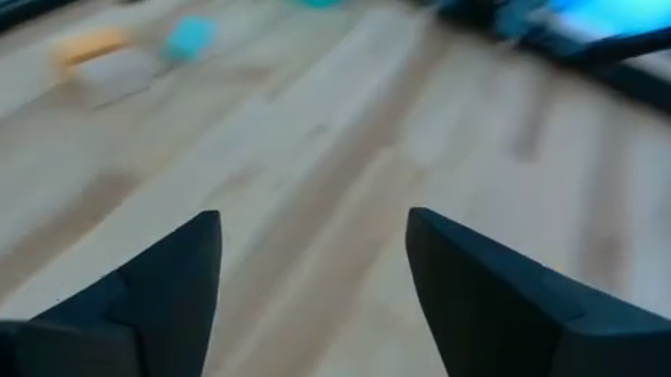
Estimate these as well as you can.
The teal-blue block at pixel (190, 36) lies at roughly 47.2 cm from the camera.
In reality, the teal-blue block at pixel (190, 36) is 3.9 cm wide.
